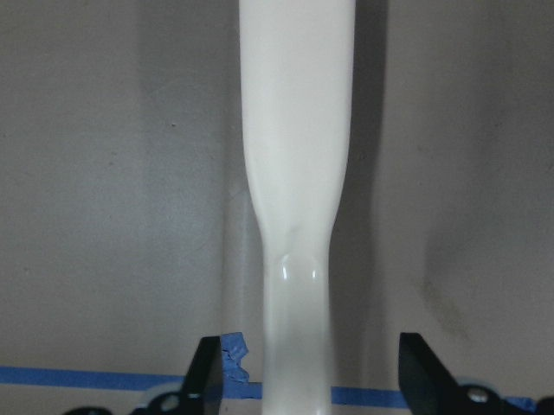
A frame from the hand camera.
(1) Can you tell how far pixel (x=167, y=202) is from the camera (centimetres)? Just the number.
Solution: 20.1
(2) Tell me: pixel (x=318, y=188) or pixel (x=476, y=161), which is nearer the camera?
Solution: pixel (x=318, y=188)
(3) how far pixel (x=167, y=202) from pixel (x=345, y=360)
Report lengths in centimetres. Just the number.
Solution: 12.3
(4) In this picture, how far from the camera is pixel (x=83, y=208) (centimetres)? Just the number.
Solution: 20.3
